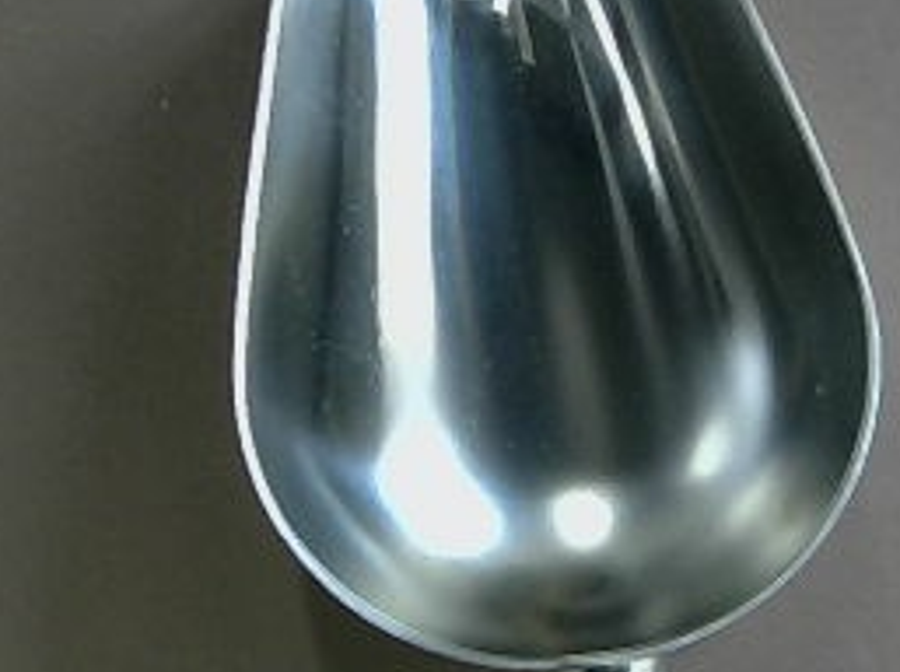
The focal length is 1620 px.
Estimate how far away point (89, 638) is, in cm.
27.7
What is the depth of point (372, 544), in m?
0.243
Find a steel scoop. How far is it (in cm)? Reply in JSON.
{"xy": [555, 330], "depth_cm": 26.0}
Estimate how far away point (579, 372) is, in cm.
25.8
